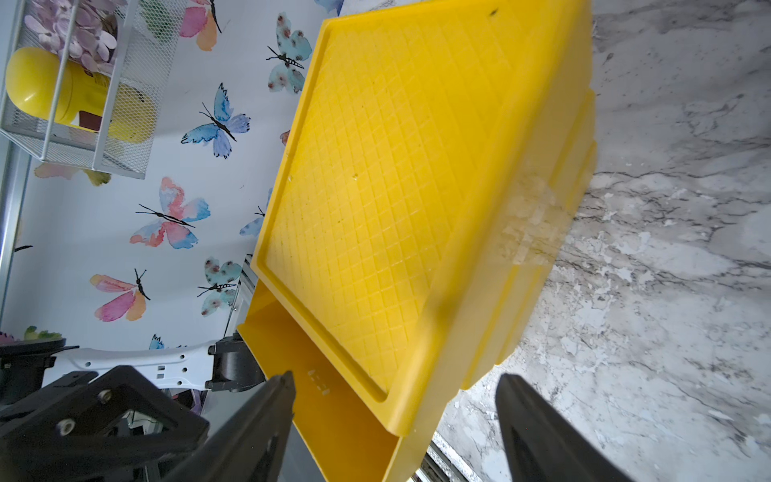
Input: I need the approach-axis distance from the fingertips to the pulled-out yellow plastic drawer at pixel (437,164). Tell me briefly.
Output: Approximately 7.8cm.
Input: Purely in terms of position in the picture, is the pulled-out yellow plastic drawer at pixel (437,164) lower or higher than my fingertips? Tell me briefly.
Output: In the picture, the pulled-out yellow plastic drawer at pixel (437,164) appears higher than the fingertips.
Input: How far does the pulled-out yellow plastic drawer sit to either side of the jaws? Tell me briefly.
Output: Best guess: 2.5cm to the right.
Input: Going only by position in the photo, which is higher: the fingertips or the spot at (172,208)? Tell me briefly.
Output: In the photo, the spot at (172,208) appears higher than the fingertips.
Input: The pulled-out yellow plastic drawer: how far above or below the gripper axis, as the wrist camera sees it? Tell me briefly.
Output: I'd say 5.8cm up.
